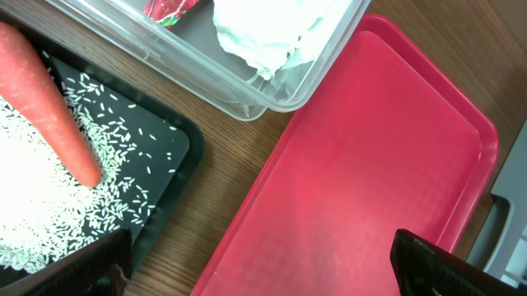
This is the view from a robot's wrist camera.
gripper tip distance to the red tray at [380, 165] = 10.7in
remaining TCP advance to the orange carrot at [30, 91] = 4.5in
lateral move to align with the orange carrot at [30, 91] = 6.5in to the left
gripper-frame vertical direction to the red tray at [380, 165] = down
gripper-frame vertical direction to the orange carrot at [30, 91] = up
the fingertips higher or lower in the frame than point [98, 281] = higher
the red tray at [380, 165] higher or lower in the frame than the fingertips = higher
